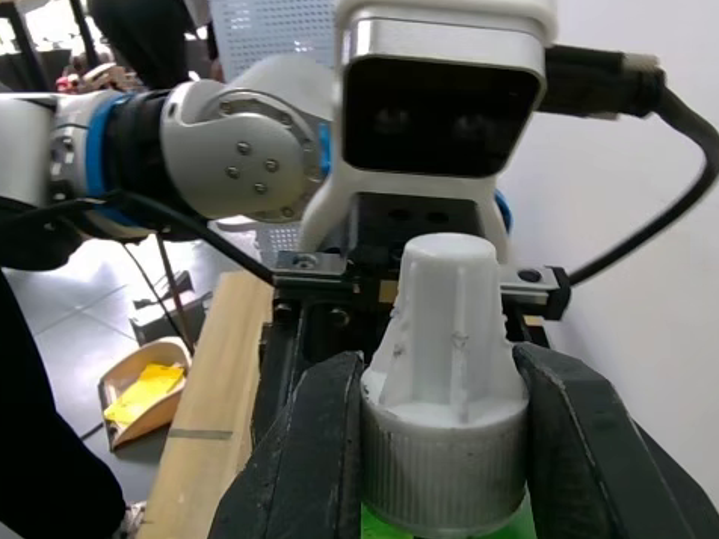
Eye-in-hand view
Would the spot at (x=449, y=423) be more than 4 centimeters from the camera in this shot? yes
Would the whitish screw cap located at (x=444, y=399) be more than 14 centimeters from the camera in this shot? no
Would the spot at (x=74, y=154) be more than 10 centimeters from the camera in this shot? yes
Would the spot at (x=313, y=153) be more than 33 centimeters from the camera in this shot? no
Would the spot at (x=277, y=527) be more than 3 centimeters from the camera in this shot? yes
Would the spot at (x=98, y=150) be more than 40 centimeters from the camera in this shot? no
